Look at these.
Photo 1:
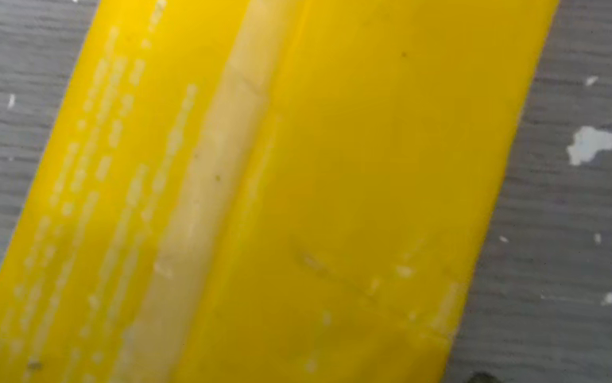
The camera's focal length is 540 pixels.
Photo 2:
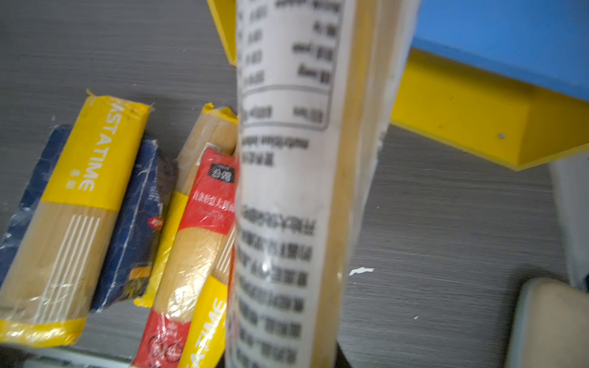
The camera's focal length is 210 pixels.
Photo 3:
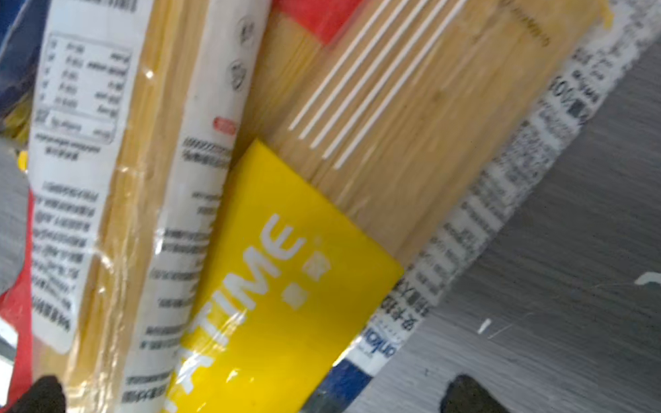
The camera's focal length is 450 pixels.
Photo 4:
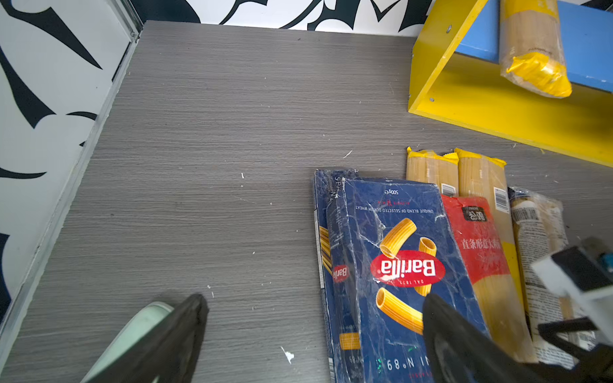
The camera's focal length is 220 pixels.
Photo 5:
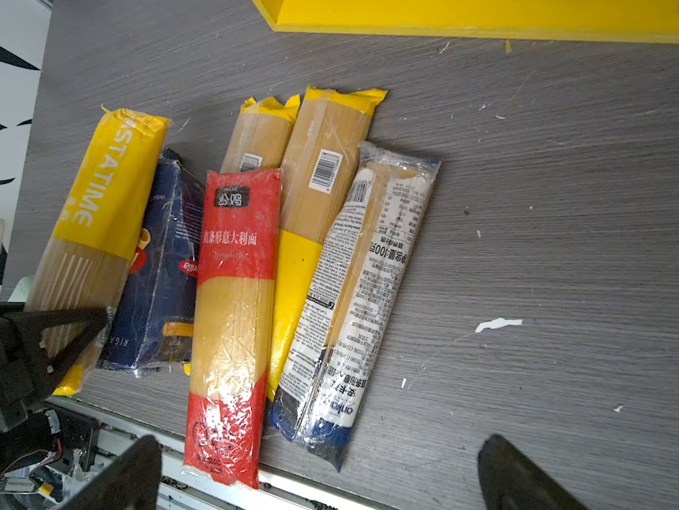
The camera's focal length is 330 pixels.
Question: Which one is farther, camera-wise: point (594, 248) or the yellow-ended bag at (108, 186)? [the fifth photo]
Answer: yellow-ended bag at (108, 186)

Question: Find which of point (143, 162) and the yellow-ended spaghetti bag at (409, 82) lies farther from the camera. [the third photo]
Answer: yellow-ended spaghetti bag at (409, 82)

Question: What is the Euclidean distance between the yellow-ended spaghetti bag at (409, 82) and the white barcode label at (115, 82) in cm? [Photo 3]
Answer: 11.0

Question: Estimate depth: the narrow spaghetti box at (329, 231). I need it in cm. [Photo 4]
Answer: 28.5

